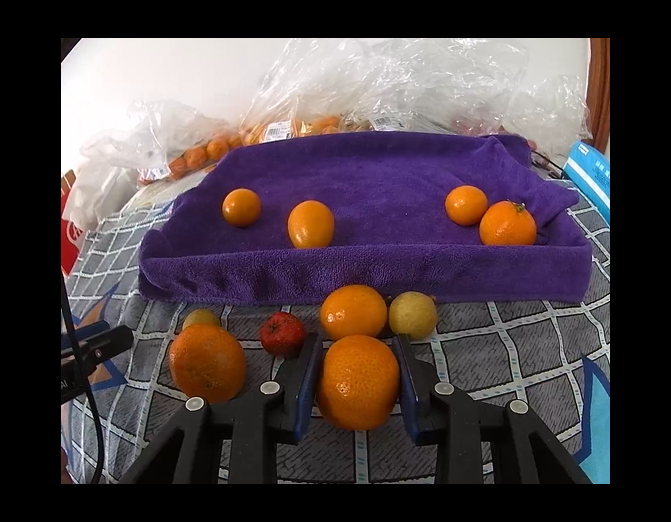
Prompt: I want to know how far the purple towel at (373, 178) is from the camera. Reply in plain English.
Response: 246 mm or so.

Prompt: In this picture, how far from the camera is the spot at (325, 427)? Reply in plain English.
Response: Looks like 98 mm.

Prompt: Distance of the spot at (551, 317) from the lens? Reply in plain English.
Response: Depth: 114 mm.

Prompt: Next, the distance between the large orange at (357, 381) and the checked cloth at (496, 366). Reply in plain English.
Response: Close to 80 mm.

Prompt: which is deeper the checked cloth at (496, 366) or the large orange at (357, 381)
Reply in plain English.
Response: The checked cloth is the more distant one.

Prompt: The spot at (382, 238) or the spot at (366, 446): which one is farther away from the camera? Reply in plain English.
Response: The farther one is the spot at (382, 238).

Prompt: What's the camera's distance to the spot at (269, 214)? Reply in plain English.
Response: Depth: 220 mm.

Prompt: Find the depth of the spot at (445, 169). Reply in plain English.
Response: Looks like 243 mm.

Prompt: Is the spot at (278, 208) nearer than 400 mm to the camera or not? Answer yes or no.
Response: Yes

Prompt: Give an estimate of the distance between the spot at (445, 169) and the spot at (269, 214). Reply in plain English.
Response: ~188 mm

